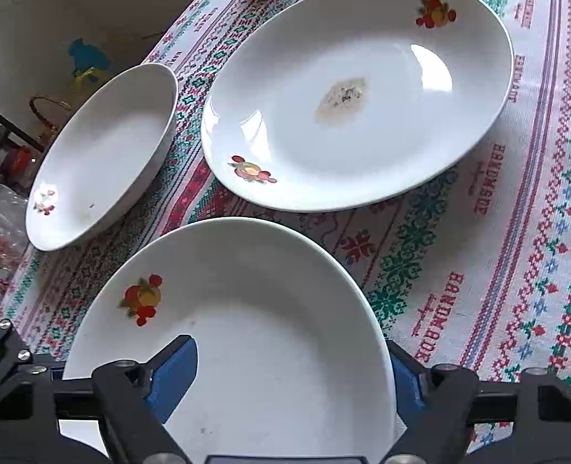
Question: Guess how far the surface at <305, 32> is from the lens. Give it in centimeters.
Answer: 26.3 centimeters

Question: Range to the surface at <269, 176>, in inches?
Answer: 8.8 inches

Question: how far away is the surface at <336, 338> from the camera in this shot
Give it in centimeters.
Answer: 14.5 centimeters

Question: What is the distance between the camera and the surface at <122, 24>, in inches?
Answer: 64.0 inches

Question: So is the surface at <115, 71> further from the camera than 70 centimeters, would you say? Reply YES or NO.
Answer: YES

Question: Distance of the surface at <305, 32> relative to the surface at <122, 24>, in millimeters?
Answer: 1771 millimeters

